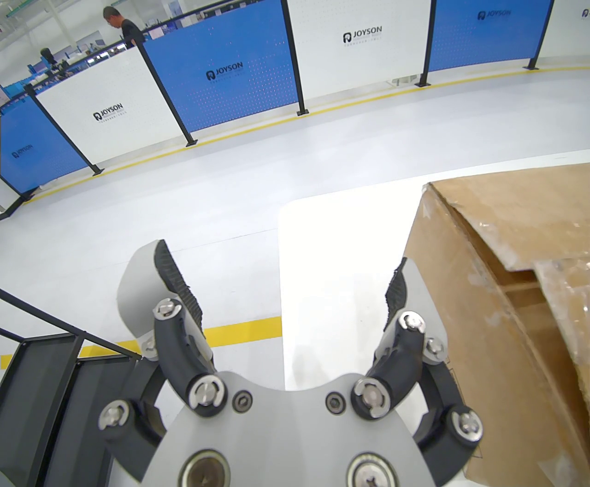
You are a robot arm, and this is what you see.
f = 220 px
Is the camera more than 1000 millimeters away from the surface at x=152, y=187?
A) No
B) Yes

B) Yes

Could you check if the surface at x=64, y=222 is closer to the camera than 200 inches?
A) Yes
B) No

A) Yes

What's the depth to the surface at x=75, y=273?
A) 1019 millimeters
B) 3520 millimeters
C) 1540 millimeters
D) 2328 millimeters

C) 1540 millimeters

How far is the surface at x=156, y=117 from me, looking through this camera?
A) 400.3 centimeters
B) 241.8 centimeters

B) 241.8 centimeters

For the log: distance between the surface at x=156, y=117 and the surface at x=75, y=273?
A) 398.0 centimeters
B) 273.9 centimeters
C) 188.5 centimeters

C) 188.5 centimeters

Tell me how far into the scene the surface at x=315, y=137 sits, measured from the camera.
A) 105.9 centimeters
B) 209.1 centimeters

B) 209.1 centimeters

